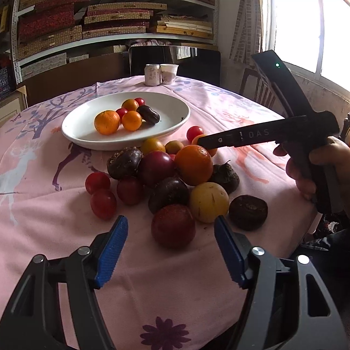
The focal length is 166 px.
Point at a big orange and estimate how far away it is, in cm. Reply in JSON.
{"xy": [194, 165], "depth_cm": 16.5}
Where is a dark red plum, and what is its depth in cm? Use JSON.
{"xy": [173, 225], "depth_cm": 12.7}
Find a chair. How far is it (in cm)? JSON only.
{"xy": [259, 86], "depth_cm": 81.5}
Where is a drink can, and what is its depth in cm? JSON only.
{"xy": [152, 75], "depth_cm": 55.4}
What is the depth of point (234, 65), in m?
1.316
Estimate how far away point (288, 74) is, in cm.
11.4
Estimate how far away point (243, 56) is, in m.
1.149
